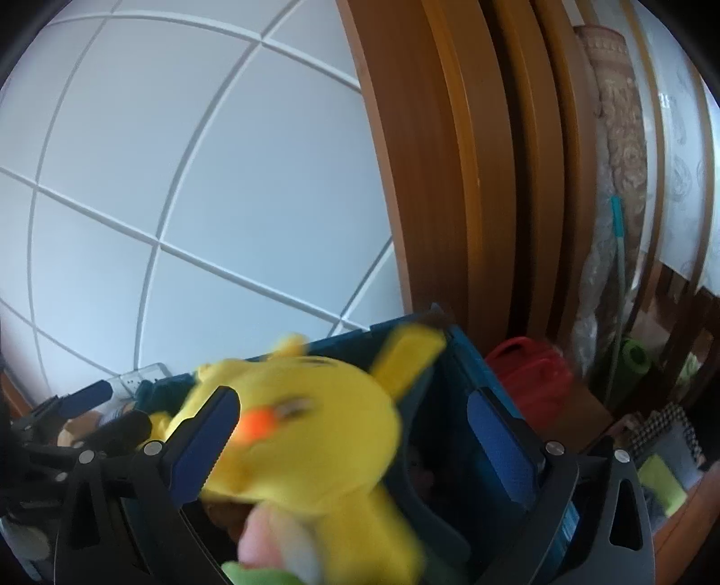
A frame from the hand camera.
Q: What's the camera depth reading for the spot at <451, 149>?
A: It's 354 millimeters away.
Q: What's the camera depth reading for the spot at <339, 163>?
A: It's 437 millimeters away.
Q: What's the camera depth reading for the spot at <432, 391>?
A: It's 284 millimeters away.
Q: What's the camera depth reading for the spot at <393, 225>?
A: It's 435 millimeters away.
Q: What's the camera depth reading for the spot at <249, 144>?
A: It's 383 millimeters away.
